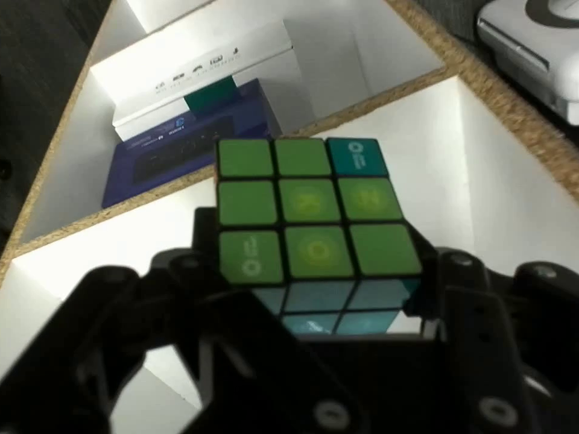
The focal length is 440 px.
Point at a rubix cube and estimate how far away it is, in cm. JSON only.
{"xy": [318, 251], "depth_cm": 13.8}
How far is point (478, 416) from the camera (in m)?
0.069
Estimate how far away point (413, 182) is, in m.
0.246
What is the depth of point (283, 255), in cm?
13.7
